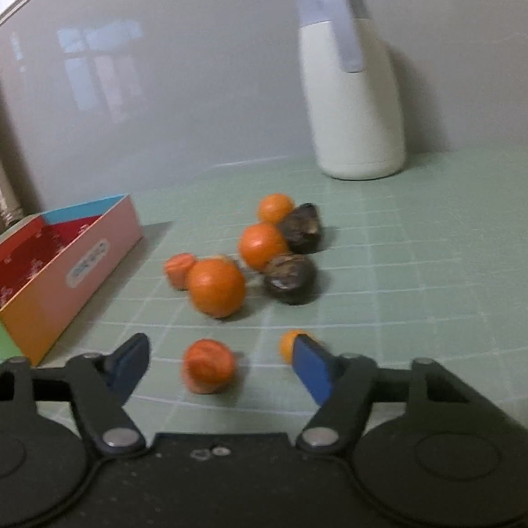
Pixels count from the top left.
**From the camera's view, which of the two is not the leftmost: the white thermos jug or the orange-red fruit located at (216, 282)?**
The white thermos jug

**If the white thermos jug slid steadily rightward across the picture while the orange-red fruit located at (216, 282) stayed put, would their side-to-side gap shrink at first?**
No

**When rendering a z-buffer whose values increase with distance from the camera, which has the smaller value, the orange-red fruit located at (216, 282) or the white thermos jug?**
The orange-red fruit

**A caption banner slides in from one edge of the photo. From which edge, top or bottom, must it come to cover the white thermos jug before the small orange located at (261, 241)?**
Top

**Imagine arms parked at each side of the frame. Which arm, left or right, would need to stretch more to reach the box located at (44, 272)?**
Right

